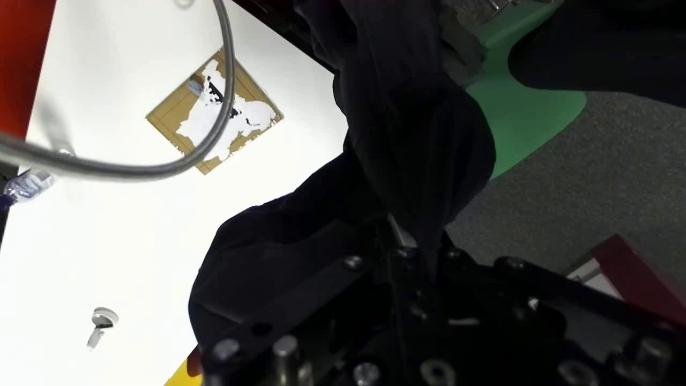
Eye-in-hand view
In the depth comparison of the surface at 559,252 and the bottle located at 29,185, the closer one is the bottle located at 29,185.
Seen from the camera, the surface at 220,28 lies at a depth of 819 mm.
The surface at 601,72 and the surface at 260,71 are 690 mm apart.
Along the camera's viewing axis, the surface at 145,278 is 1275 mm out.
Between the surface at 167,30 and the surface at 601,72, the object deeper in the scene is the surface at 167,30.
From the look of it, the surface at 260,71 is 861 mm from the camera.
